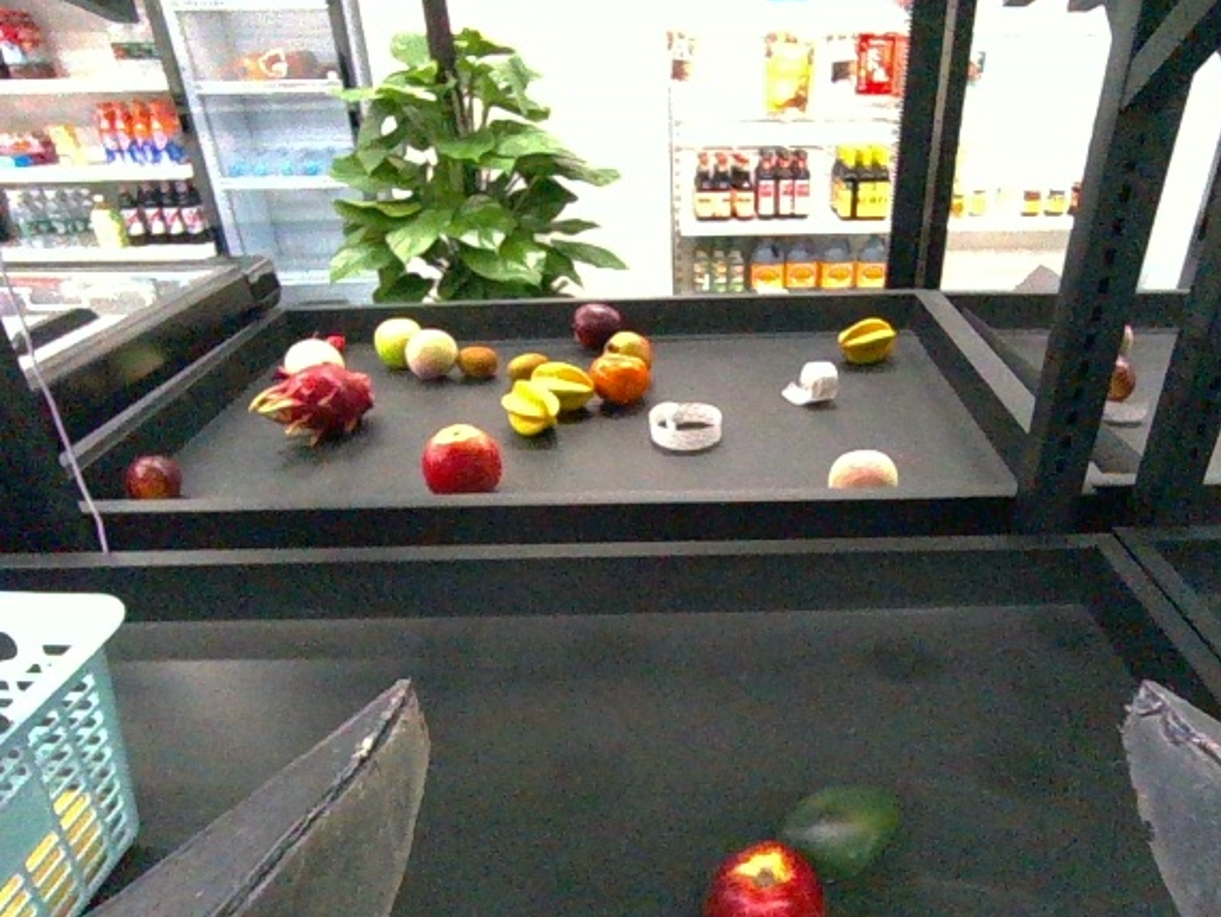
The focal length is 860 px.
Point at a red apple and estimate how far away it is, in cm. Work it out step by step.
Position in the image: (463, 463)
Endpoints: (423, 459), (500, 459)
Apparent size = 500 - 423 = 77 px
Physical size ≈ 9.1 cm
Distance from the camera = focal length × physical size / apparent size = 860 × 9.1 / 77 = 101.6 cm
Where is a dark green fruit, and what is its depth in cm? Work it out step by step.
Position in the image: (840, 828)
Endpoints: (815, 795), (876, 855)
Apparent size = √((876 - 815)² + (855 - 795)²) = 86 px
Physical size ≈ 5.5 cm
Distance from the camera = focal length × physical size / apparent size = 860 × 5.5 / 86 = 55.0 cm
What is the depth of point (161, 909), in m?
0.07
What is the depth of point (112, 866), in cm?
59.5
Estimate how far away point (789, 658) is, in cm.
77.6
